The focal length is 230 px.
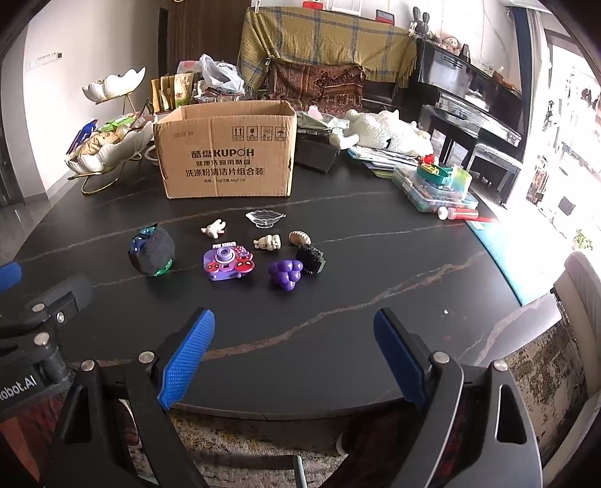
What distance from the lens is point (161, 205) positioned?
37.7 cm

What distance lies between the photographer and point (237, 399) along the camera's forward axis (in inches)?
6.83

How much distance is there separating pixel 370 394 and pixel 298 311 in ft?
0.40

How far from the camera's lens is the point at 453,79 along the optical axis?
2.26 meters

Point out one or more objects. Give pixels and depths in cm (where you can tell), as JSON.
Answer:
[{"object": "black block", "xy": [310, 257], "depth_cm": 27.8}, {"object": "brown nut", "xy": [299, 237], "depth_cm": 31.4}, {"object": "plush toy", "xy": [383, 129], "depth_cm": 53.2}, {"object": "chair", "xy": [580, 289]}, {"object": "open cardboard box", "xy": [225, 150], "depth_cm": 33.6}, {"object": "clear dish", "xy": [265, 217]}]

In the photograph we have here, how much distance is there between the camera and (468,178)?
0.40 m

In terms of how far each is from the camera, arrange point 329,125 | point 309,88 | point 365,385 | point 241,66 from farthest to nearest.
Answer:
1. point 309,88
2. point 241,66
3. point 329,125
4. point 365,385

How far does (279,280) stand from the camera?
257 millimetres

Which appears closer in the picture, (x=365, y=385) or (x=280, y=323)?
(x=365, y=385)

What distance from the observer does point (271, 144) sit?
1.107 ft

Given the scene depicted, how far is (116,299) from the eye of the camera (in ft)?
0.75

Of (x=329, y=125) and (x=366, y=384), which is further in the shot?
(x=329, y=125)

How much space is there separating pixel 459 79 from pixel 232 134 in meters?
4.25

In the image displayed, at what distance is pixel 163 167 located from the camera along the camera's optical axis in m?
0.34

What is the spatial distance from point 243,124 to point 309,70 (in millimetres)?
1431

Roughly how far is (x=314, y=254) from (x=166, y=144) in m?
0.30

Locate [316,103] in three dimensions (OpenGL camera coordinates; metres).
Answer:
(0.152, 0.985, -1.394)

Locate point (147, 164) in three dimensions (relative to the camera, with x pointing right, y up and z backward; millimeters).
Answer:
(-405, 221, -517)
